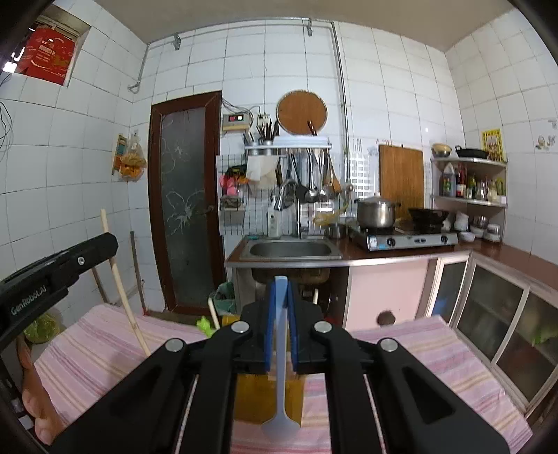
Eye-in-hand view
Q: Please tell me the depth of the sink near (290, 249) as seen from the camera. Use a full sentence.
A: The depth of the sink near (290, 249) is 1.23 m.
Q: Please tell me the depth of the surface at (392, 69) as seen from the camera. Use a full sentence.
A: The depth of the surface at (392, 69) is 1.30 m.
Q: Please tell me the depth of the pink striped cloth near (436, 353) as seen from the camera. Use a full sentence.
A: The depth of the pink striped cloth near (436, 353) is 0.32 m.
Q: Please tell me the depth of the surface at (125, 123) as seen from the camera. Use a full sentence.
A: The depth of the surface at (125, 123) is 1.35 m.
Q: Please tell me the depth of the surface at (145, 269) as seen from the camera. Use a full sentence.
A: The depth of the surface at (145, 269) is 1.67 m.
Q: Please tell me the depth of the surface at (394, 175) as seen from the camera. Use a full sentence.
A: The depth of the surface at (394, 175) is 1.46 m.
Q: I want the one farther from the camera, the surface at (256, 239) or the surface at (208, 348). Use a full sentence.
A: When the surface at (256, 239) and the surface at (208, 348) are compared by camera distance, the farther is the surface at (256, 239).
